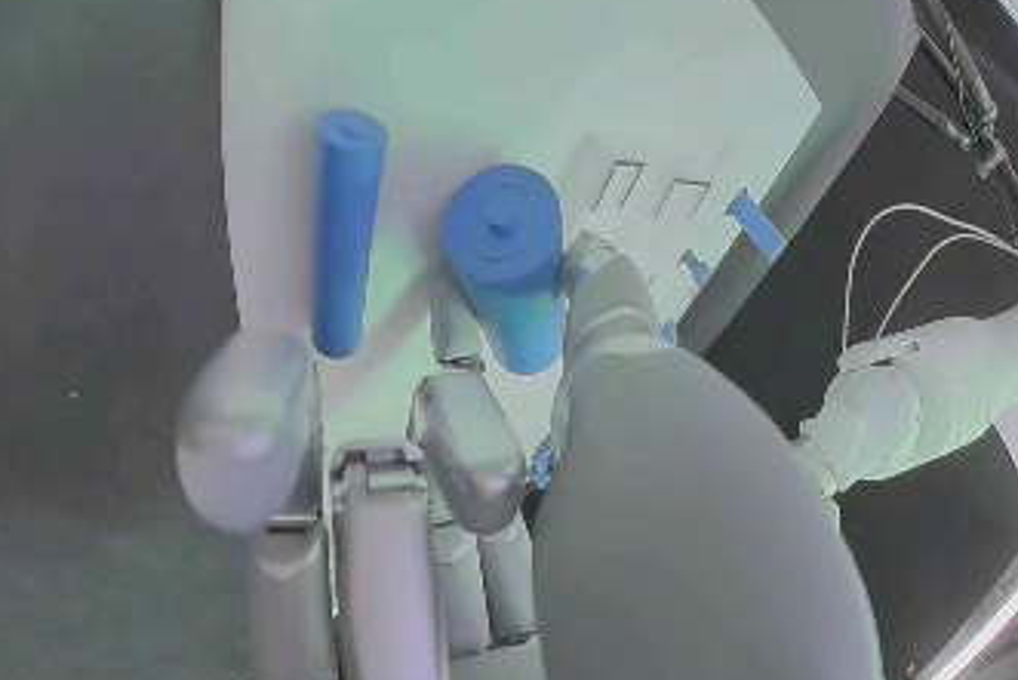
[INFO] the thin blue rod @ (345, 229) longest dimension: 1.9 in
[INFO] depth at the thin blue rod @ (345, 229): 3.1 in
